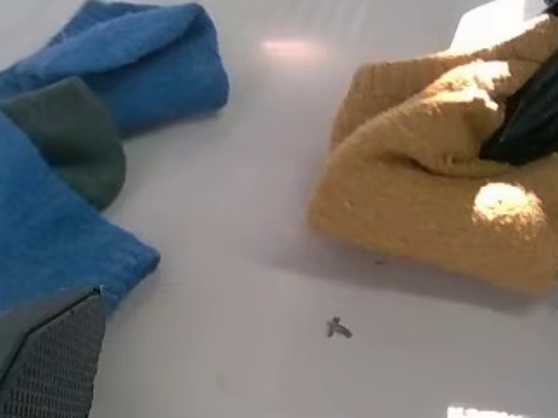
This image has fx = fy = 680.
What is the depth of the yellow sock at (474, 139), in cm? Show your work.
True size ≈ 8.1 cm
Edge pixels: (435, 266), (506, 37)
Apparent size = √((506 - 435)² + (266 - 37)²) = 240 px
Distance from the camera = focal length · true size / apparent size = 680 · 8.1 / 240 = 22.9 cm
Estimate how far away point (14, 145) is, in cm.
24.8
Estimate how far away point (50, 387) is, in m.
0.080
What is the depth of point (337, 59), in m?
0.302
